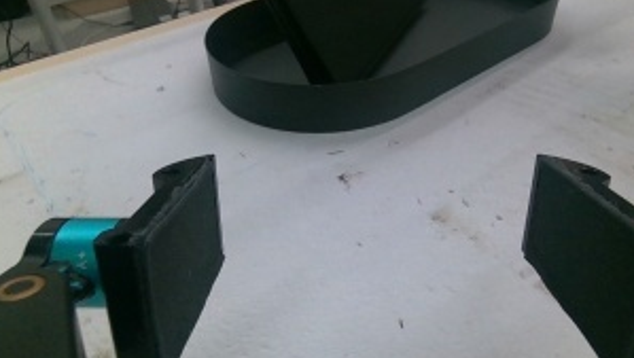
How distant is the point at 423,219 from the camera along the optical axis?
0.199m

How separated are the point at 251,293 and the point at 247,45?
0.719 ft

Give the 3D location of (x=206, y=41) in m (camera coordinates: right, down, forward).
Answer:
(-0.068, -0.086, 0.287)

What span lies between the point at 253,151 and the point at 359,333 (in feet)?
0.396

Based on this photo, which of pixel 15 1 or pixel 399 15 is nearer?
pixel 399 15

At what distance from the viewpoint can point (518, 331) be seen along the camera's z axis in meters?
0.154

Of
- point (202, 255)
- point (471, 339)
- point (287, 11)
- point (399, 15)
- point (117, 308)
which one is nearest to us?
point (117, 308)

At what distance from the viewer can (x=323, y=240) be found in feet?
0.632

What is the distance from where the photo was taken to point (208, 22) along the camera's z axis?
0.402m

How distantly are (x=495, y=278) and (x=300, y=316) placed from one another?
0.075m

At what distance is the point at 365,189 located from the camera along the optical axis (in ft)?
0.708

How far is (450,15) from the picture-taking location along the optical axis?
0.380 m

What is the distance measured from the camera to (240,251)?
19.0cm

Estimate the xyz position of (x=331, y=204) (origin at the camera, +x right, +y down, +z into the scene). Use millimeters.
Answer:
(7, 12, 209)

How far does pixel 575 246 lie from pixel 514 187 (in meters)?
0.131

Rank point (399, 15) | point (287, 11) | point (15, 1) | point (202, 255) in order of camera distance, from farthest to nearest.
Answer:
point (15, 1) > point (399, 15) > point (287, 11) > point (202, 255)

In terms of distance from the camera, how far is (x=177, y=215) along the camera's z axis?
81 millimetres

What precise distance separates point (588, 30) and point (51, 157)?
1.249 feet

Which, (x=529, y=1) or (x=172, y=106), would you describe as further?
(x=529, y=1)

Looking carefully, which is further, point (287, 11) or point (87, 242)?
point (287, 11)

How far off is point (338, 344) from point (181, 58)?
0.259 metres

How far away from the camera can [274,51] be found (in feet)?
1.106

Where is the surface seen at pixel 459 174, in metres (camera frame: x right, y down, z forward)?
(0.069, -0.002, 0.221)
